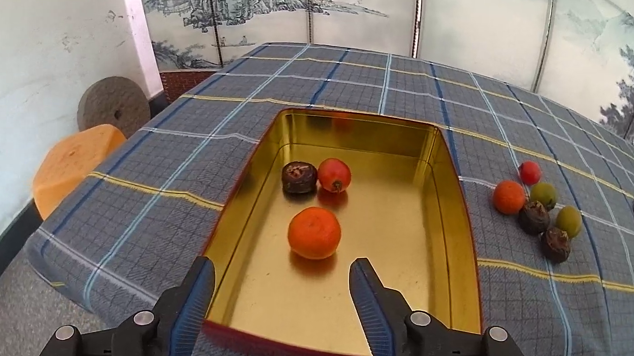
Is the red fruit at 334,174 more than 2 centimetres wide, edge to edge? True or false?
true
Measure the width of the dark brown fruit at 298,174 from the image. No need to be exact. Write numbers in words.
three centimetres
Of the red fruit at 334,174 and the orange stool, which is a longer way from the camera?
the orange stool
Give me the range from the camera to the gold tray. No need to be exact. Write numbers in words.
twenty-four centimetres
